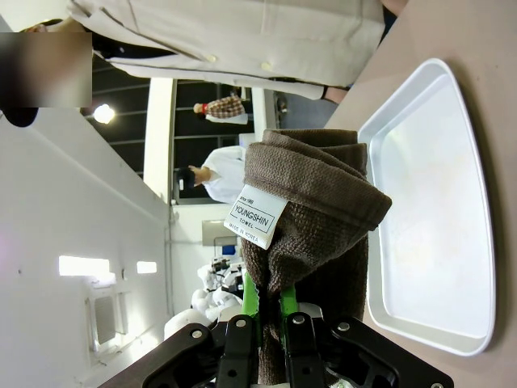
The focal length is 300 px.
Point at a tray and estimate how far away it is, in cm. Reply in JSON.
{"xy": [431, 272], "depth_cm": 35.1}
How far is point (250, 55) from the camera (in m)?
0.60
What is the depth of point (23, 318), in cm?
142.6
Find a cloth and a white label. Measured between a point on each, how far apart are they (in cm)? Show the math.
Cloth: pixel (315, 167), depth ≈ 10.8 cm
White label: pixel (255, 212), depth ≈ 11.9 cm
Gap across the image ≈ 2.8 cm
Depth gap = 11.9 - 10.8 = 1.1 cm
Distance = √(gap across the image² + depth gap²) = √(2.8² + 1.1²) = 3.0 cm
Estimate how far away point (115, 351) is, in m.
2.82
